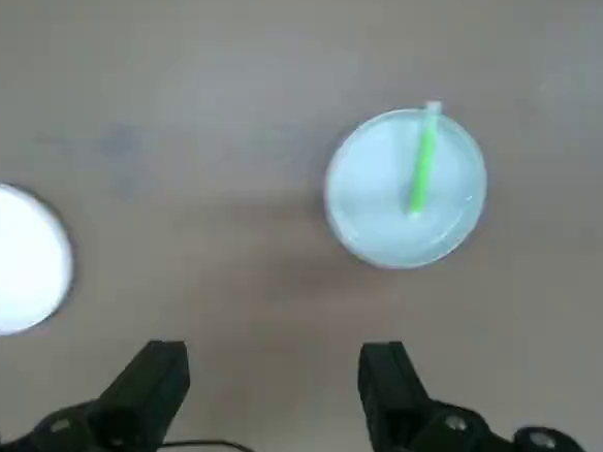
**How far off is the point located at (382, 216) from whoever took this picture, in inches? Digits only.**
18.9

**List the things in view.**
plate, green marker, round white object, gripper fingers, black cable, brownish surface

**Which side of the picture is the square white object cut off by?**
The white object cut off at the left edge is round, not square.

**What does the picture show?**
A robot gripper's two black fingers are above a brownish surface with a pale plate holding a green marker-like stick, and a round white object at the left edge.

